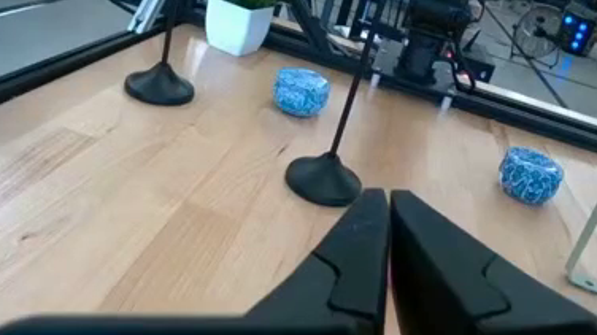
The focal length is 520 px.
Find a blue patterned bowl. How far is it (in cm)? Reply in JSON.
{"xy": [531, 175], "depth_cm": 51.8}
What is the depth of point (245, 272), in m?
0.329
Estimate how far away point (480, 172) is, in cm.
57.2
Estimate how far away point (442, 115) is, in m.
0.706
